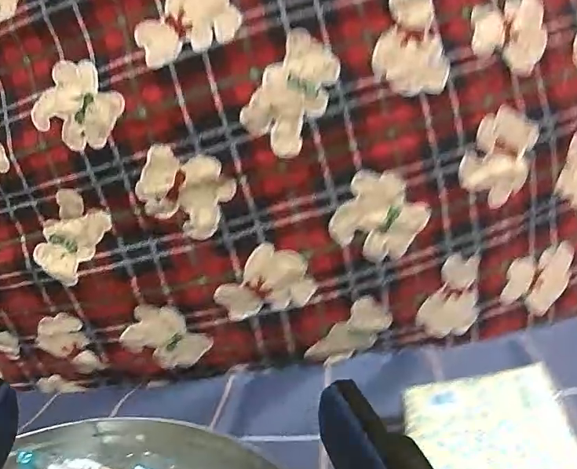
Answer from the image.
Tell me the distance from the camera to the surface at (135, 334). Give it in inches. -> 15.4
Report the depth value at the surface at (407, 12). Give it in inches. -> 12.3
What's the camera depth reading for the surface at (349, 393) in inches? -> 4.3
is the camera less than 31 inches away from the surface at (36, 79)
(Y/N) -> Y.
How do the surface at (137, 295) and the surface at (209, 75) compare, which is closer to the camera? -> surface at (209, 75)
